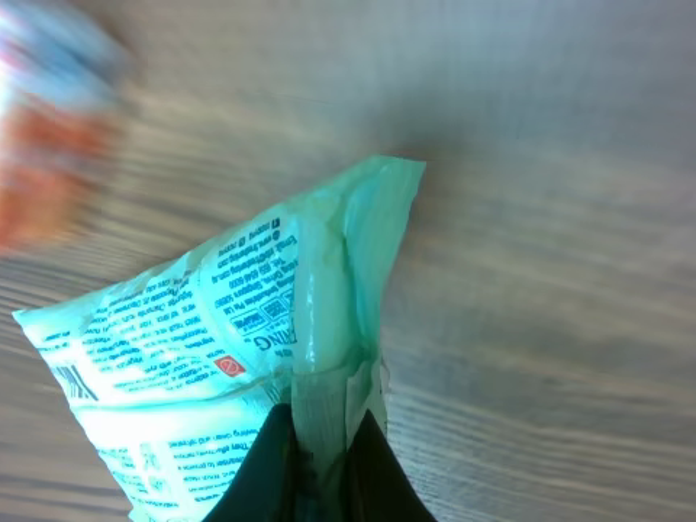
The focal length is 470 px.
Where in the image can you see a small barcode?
(74, 380)

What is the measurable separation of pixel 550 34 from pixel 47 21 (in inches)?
5.74

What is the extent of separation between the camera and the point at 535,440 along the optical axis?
0.17m

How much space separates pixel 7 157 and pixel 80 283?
0.227 ft

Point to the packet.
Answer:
[219, 334]

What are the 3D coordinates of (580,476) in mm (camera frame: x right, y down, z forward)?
(85, 79, 175)

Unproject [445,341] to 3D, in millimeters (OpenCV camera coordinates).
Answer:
(35, 29, 170)

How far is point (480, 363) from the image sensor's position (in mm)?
171

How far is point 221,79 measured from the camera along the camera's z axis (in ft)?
0.53

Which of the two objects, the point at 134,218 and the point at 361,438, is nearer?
the point at 361,438

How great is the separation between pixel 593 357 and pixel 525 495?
0.196ft

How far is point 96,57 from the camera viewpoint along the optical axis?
0.475 feet

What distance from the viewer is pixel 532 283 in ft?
0.53

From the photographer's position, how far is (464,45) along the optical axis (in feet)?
0.49

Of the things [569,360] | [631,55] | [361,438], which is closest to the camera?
[361,438]

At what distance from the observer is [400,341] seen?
17.3 centimetres

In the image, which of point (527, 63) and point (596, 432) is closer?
point (527, 63)

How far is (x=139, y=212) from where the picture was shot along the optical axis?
17.5 cm

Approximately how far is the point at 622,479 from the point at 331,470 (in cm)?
14.6
